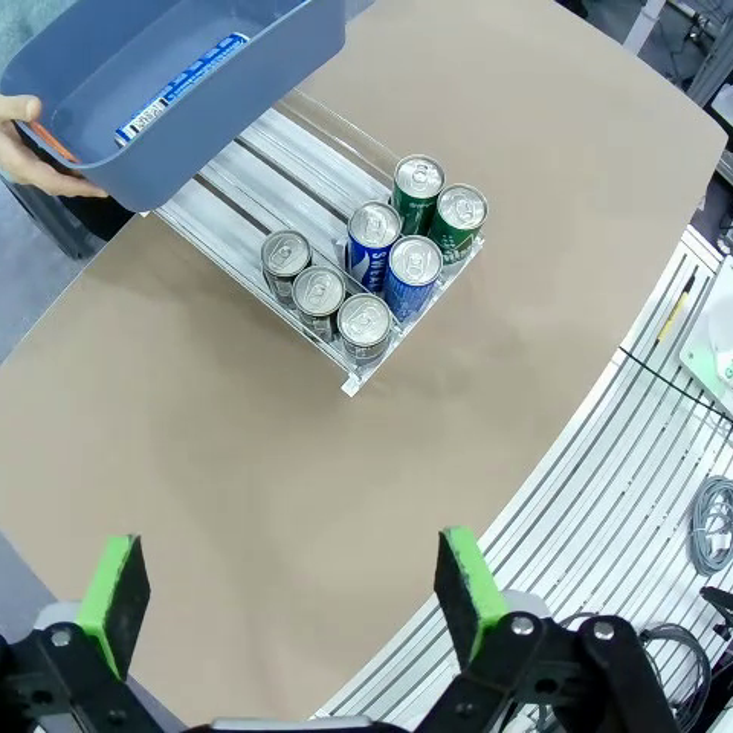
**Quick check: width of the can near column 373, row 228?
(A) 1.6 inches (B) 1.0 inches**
(A)

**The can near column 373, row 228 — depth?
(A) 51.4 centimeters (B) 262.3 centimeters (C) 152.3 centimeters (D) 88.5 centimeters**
(A)

